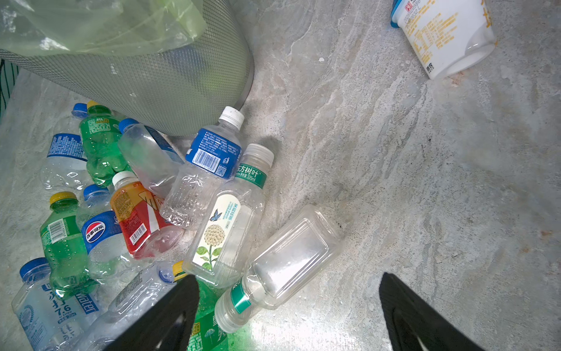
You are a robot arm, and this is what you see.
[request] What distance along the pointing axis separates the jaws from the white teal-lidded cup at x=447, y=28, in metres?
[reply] About 0.195 m.
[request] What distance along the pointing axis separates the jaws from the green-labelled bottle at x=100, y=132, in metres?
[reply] About 0.252 m.
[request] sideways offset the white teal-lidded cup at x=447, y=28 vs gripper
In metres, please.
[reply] 0.176 m to the right to line up with the white teal-lidded cup at x=447, y=28.
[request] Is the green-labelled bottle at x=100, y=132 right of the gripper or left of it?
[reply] My answer: left.
